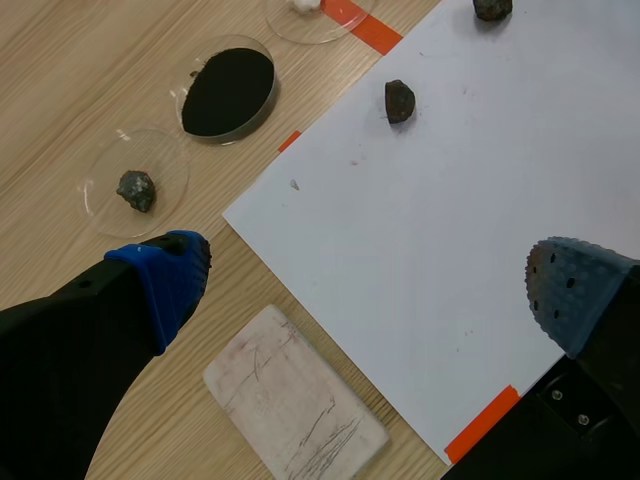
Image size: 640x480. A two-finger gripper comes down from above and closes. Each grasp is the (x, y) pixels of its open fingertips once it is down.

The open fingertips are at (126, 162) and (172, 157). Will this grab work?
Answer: No

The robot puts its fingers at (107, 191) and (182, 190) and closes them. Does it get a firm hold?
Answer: Yes

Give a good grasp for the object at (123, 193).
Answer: [[110, 199], [176, 189]]

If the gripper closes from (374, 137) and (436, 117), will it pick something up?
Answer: No

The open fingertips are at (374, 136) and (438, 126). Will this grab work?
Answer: No

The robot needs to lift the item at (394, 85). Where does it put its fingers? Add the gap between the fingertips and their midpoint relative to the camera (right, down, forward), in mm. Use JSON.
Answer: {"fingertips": [[370, 110], [431, 103]], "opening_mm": 40, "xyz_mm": [52, -94, 263]}

